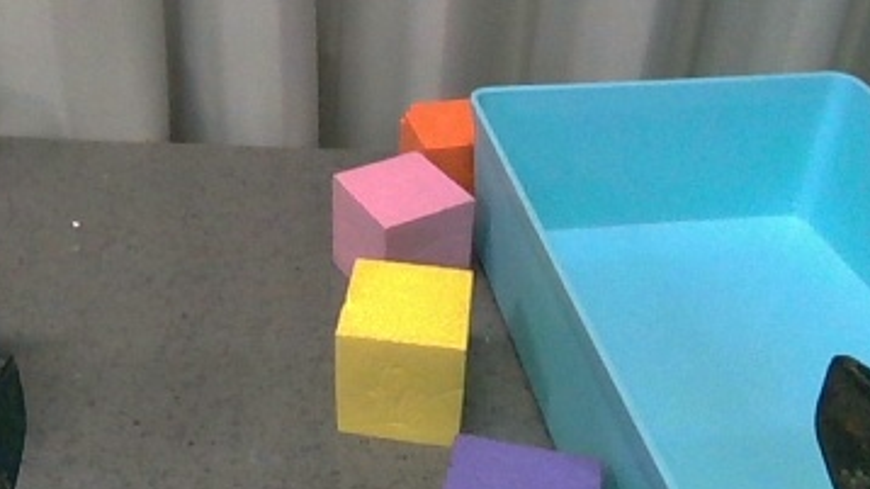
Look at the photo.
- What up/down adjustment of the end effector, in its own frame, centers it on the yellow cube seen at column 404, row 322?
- down 0.214m
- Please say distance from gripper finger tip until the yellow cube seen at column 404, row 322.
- 0.347m
